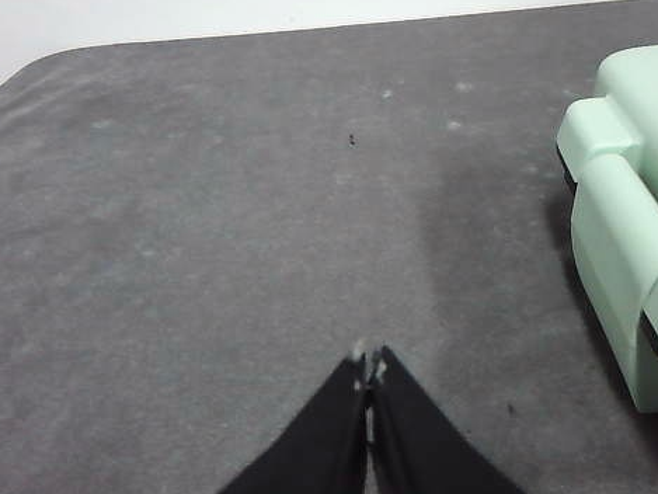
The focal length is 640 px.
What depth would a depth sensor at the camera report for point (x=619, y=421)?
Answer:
0.244 m
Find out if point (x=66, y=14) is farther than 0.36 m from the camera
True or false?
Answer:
true
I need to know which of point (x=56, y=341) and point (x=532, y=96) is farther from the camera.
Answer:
point (x=532, y=96)
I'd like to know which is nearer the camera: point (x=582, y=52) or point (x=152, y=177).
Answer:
point (x=152, y=177)
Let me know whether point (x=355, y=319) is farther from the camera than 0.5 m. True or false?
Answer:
false
